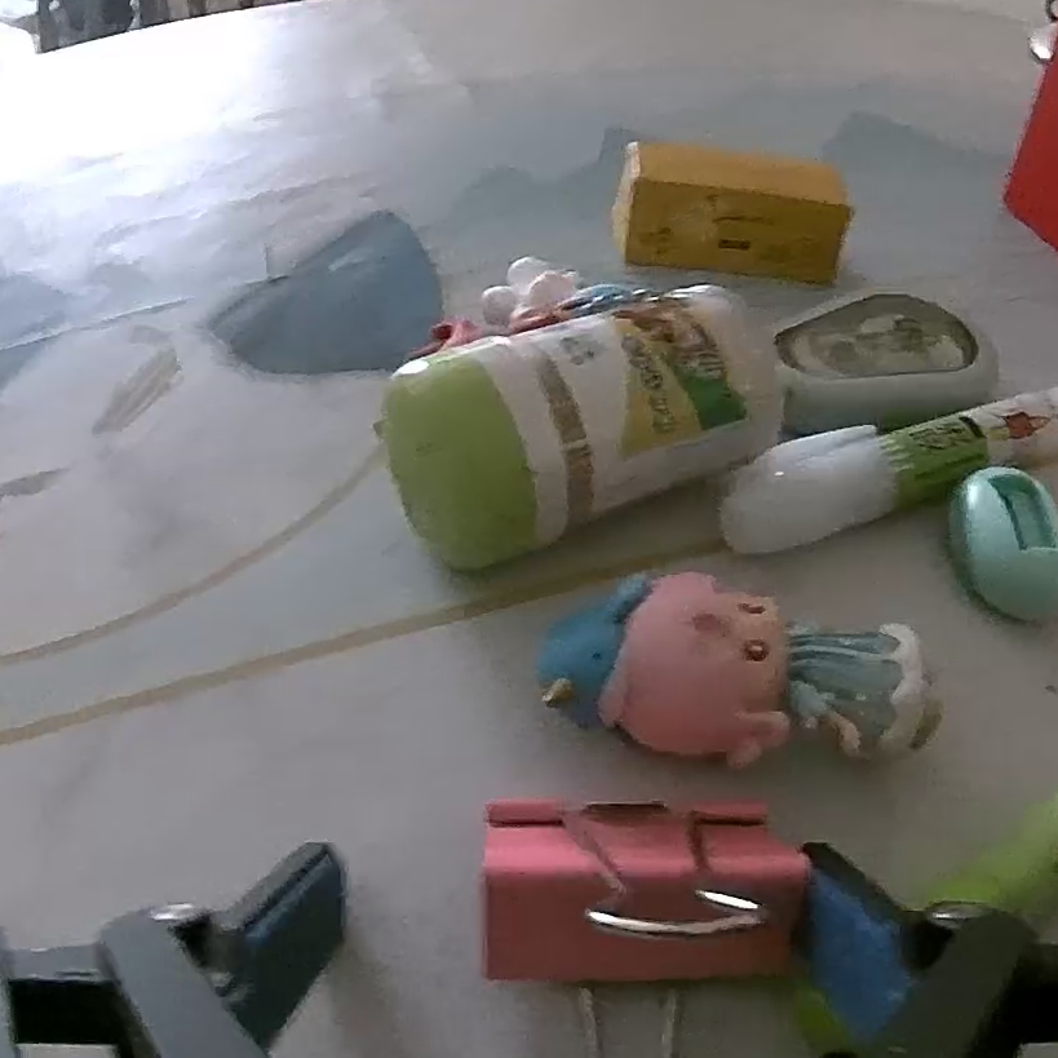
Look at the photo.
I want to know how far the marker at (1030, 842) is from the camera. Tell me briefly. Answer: About 162mm.
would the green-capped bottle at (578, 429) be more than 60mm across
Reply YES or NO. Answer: NO
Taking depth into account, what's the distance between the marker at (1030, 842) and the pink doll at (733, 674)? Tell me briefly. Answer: ~67mm
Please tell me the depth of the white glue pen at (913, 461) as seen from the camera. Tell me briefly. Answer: About 222mm.
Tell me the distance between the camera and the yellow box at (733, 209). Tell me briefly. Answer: About 291mm.
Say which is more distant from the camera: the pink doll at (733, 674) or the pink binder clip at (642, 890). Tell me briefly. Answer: the pink doll
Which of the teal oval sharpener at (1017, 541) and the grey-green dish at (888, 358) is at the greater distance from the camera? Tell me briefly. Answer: The grey-green dish is further.
